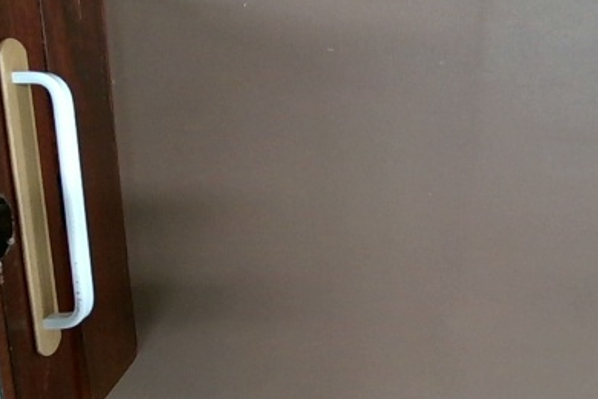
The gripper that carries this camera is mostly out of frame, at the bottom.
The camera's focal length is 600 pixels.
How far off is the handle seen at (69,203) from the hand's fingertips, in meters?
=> 0.278 meters
